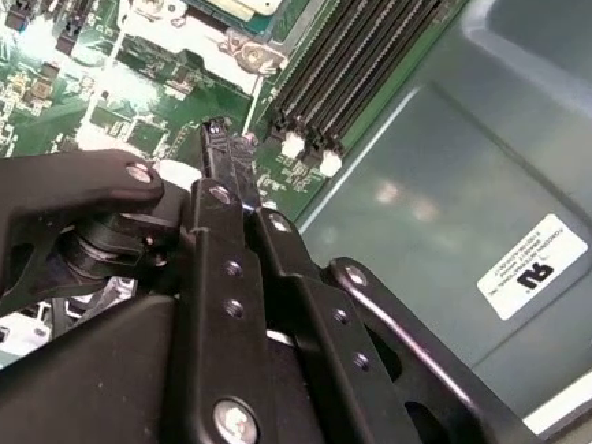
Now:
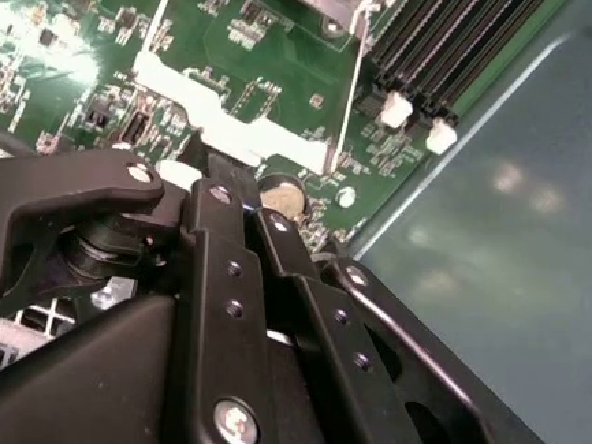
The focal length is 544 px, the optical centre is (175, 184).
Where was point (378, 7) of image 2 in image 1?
[274, 69]
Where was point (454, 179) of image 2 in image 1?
[346, 195]
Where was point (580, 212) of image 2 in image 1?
[411, 224]
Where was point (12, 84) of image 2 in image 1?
[4, 130]
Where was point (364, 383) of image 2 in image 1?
on the gripper
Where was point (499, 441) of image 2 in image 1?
on the gripper
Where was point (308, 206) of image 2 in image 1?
hidden
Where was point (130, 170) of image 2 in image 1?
on the gripper
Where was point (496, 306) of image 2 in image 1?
hidden
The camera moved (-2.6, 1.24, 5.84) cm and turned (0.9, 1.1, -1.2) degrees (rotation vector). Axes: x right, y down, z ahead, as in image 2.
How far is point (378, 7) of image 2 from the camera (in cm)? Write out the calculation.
Match in image 1: (274, 69)
Lens distortion: small
Corrected for the turn = (274, 69) rotated by (-0.9, -1.1, 1.2) degrees = (265, 80)
Shift in x = 265 − 378 = -113 px
Pixels from centre = 265 − 175 = 90 px
Depth = (focal length × move right − pixels from centre × move ahead) / shift = (544 × (-2.6) − 90 × 5.84) / (-113) = (-1414.4 − 525.6) / (-113) = -1940 / (-113) = 17.2 cm
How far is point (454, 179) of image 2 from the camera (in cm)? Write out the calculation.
Match in image 1: (346, 195)
Lens distortion: small
Corrected for the turn = (346, 195) rotated by (-0.9, -1.1, 1.2) degrees = (334, 207)
Shift in x = 334 − 454 = -120 px
Pixels from centre = 334 − 175 = 159 px
Depth = (focal length × move right − pixels from centre × move ahead) / shift = (544 × (-2.6) − 159 × 5.84) / (-120) = (-1414.4 − 928.56) / (-120) = -2342.96 / (-120) = 19.5 cm
